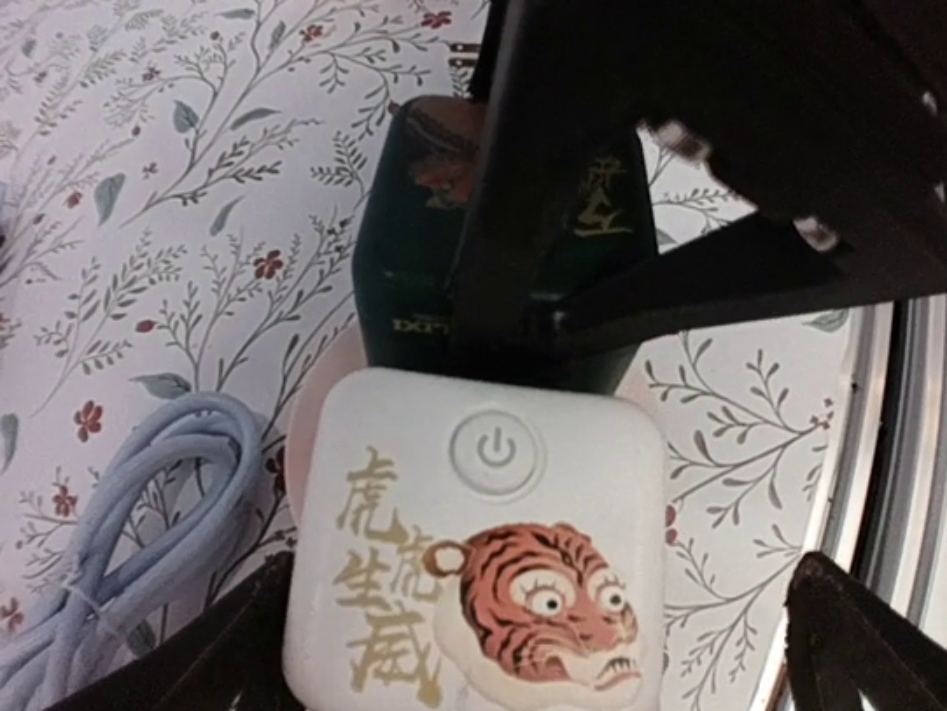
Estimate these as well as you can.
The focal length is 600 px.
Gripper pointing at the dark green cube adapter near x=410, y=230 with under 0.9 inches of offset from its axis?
No.

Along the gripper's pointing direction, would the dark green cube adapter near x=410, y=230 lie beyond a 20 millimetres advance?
Yes.

